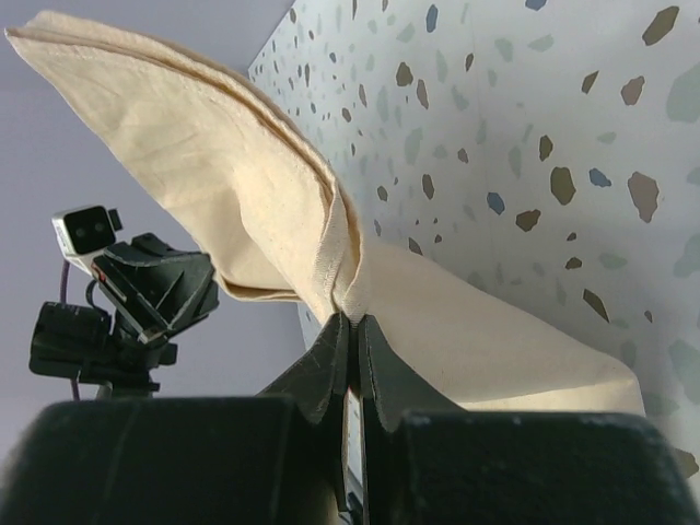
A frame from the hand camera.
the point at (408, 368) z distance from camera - 9 centimeters
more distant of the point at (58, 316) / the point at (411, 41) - the point at (58, 316)
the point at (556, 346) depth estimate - 21 centimeters
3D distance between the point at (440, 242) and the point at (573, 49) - 16 centimeters
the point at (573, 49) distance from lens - 19 centimeters
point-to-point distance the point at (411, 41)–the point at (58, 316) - 41 centimeters
